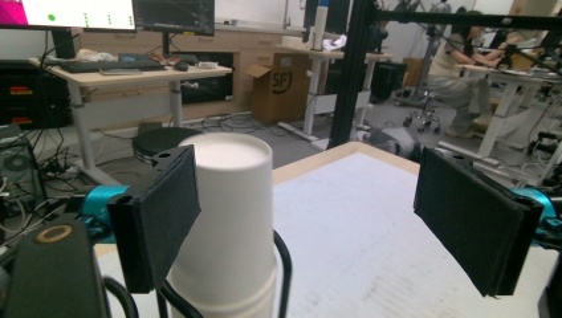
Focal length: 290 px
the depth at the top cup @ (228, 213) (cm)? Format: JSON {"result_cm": 15.4}
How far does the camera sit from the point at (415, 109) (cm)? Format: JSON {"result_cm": 388.1}
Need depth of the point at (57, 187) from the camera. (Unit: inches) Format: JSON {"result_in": 60.9}
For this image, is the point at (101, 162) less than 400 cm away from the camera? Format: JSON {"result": true}
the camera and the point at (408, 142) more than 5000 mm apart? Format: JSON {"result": false}
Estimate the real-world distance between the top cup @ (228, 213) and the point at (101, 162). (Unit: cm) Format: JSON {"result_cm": 202.5}
